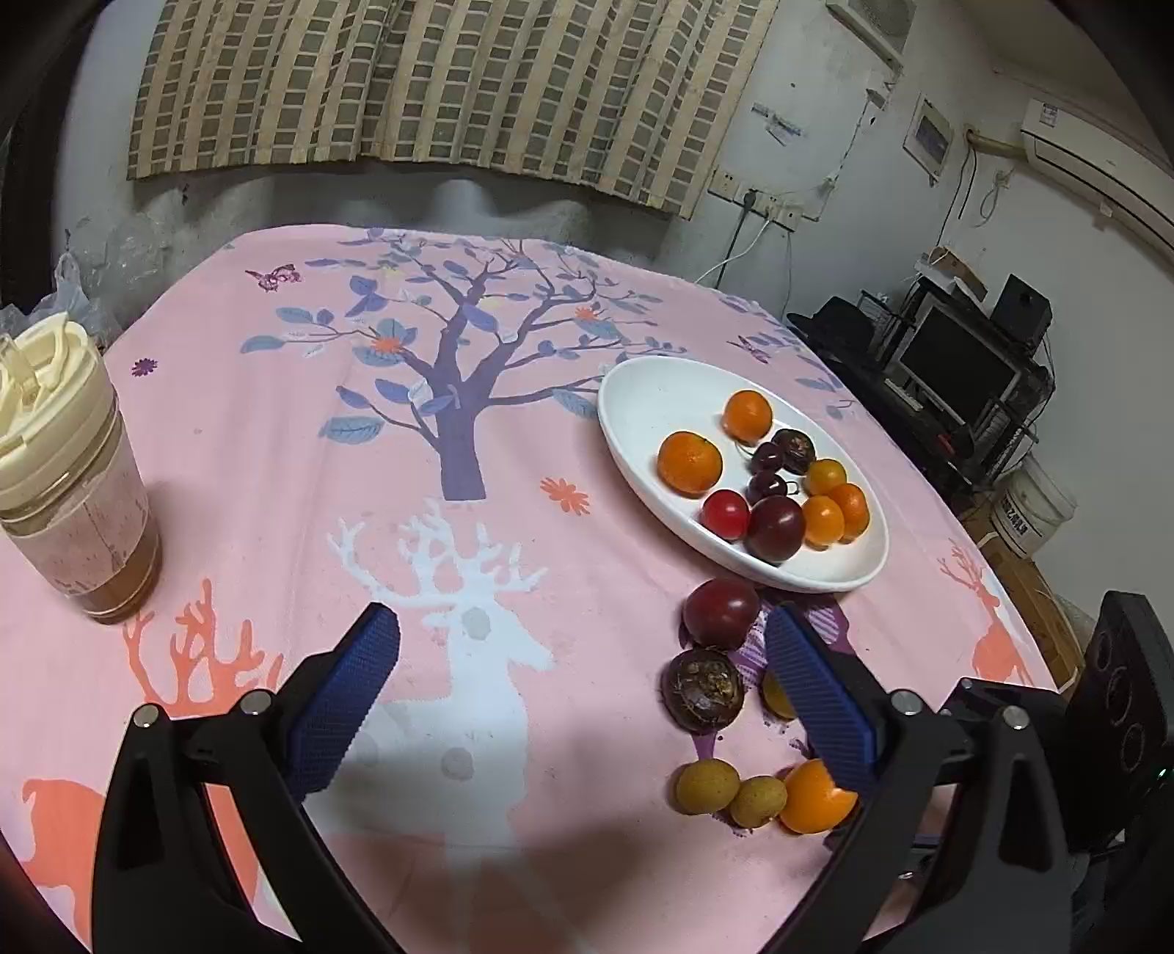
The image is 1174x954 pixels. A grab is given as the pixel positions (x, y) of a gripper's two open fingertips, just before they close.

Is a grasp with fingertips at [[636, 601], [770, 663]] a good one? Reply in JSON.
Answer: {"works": true}

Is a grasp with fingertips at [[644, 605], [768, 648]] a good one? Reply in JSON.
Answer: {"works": true}

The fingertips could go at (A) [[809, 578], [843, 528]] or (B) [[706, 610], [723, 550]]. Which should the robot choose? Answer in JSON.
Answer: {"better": "B", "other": "off_balance"}

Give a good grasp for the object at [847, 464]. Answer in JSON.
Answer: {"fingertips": [[786, 511], [867, 589]]}

